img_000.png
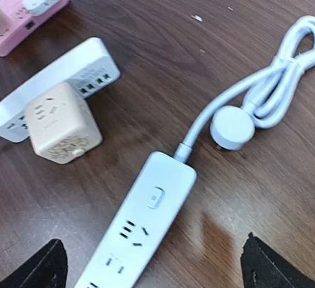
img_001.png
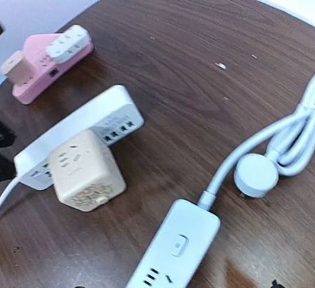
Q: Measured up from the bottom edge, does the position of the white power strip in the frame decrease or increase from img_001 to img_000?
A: increase
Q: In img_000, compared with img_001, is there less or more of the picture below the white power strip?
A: more
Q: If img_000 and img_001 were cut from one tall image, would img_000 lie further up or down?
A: down
